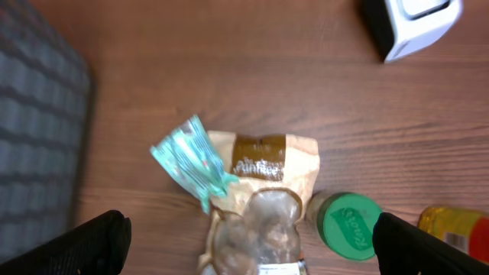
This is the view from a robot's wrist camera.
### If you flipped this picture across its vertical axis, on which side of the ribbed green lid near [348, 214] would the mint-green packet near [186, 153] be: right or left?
Right

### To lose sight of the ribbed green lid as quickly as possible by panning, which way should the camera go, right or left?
Left

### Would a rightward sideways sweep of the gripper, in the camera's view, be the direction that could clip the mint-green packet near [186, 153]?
No

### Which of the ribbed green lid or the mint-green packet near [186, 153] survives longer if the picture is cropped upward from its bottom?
The mint-green packet

